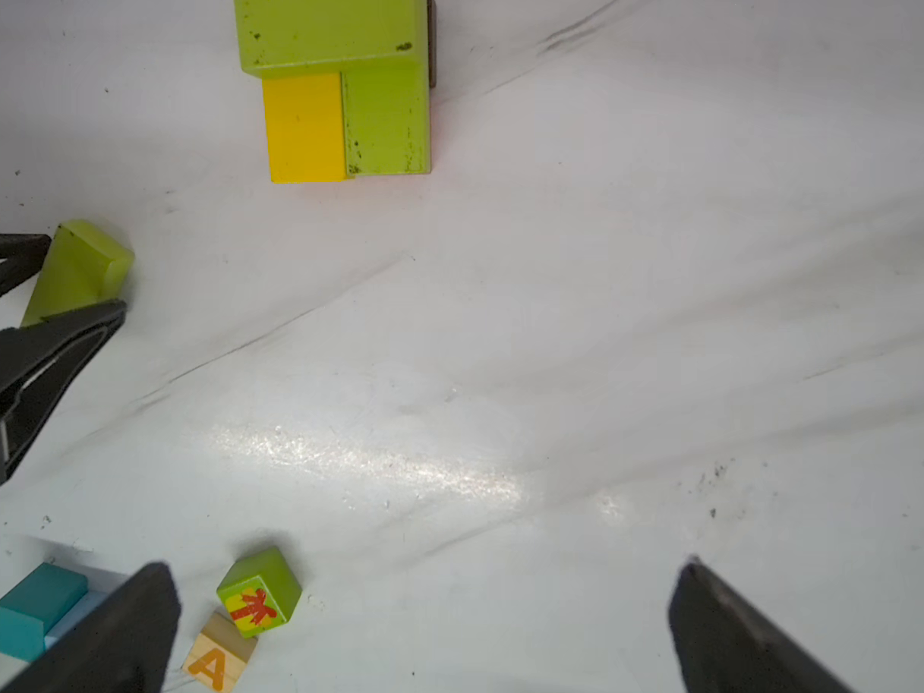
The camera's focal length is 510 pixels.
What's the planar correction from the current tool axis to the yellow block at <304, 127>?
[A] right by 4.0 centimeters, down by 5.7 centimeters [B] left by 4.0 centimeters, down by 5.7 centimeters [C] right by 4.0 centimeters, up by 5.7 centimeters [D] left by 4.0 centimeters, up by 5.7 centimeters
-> [D] left by 4.0 centimeters, up by 5.7 centimeters
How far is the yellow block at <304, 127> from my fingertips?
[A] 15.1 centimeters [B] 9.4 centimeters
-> [A] 15.1 centimeters
